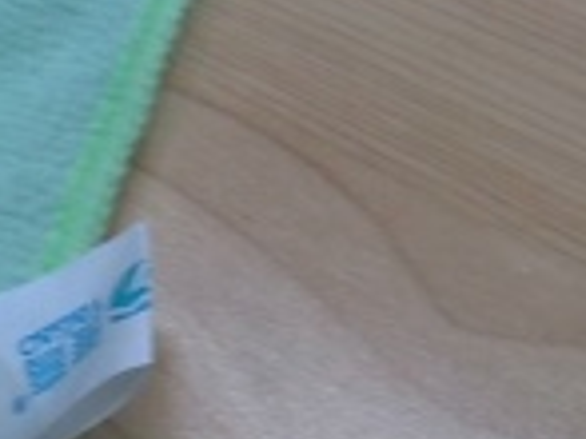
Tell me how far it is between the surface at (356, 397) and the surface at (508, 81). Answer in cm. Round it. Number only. 5
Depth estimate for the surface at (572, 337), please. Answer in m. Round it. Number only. 0.11
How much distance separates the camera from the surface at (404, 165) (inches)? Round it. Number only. 5
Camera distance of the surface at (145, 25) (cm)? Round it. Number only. 13
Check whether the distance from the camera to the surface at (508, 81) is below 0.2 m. yes
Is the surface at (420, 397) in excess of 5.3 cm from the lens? yes
